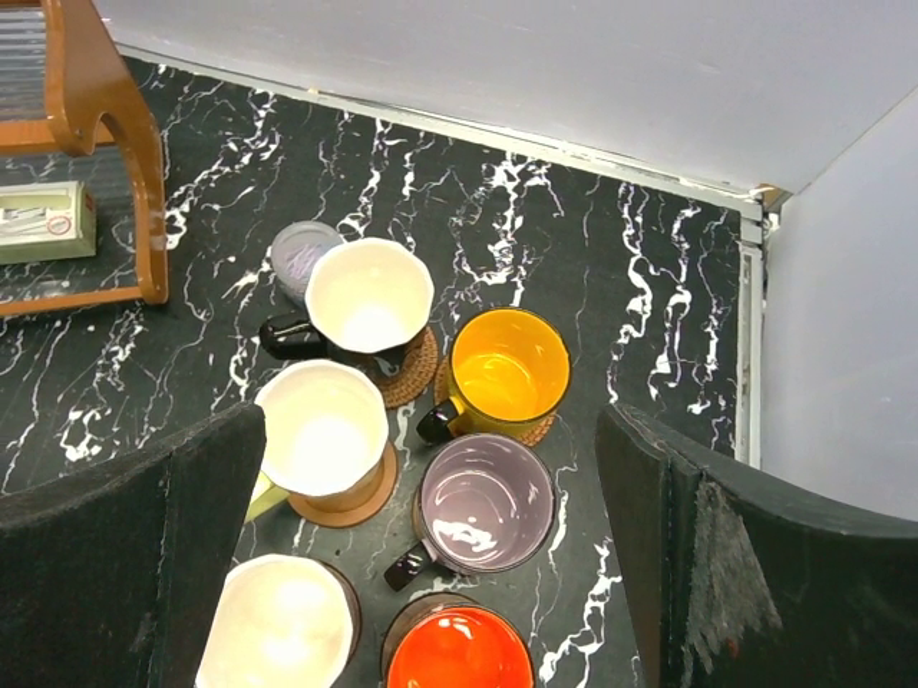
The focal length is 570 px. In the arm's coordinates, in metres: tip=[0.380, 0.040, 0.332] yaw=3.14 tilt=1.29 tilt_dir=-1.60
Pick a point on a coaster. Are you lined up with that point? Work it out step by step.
Coaster: at (333, 519)
Spot straight below the gripper: (404, 532)
Gap right in the picture: about -0.054 m
Gap up in the picture: about 0.009 m
Picture right, in the arm's axes = (cos(yaw), sin(yaw)) = (cos(3.14), sin(3.14)) = (-1.000, 0.002)
Picture up, in the arm's axes = (-sin(yaw), cos(yaw)) = (-0.002, -1.000)
Move = gap right * picture right + gap up * picture up = -0.054 * (-1.000, 0.002) + 0.009 * (-0.002, -1.000) = (0.054, -0.009) m
Goal = tip + move = (0.380, 0.040) + (0.054, -0.009) = (0.434, 0.031) m
Distance to move = sqrt(0.054^2 + (-0.009)^2) = 0.055 m
Lined up (within 0.02 m)? 0.055 >= 0.02, so no
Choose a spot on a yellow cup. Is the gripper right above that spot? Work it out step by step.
Yellow cup: at (508, 364)
Spot straight below the gripper: (404, 532)
Gap right in the picture: about 0.083 m
Gap up in the picture: about 0.134 m
Picture right, in the arm's axes = (cos(yaw), sin(yaw)) = (cos(3.14), sin(3.14)) = (-1.000, 0.002)
Picture up, in the arm's axes = (-sin(yaw), cos(yaw)) = (-0.002, -1.000)
Move = gap right * picture right + gap up * picture up = 0.083 * (-1.000, 0.002) + 0.134 * (-0.002, -1.000) = (-0.083, -0.134) m
Goal = tip + move = (0.380, 0.040) + (-0.083, -0.134) = (0.297, -0.094) m
Distance to move = sqrt((-0.083)^2 + (-0.134)^2) = 0.158 m
Lined up (within 0.02 m)? 0.158 >= 0.02, so no
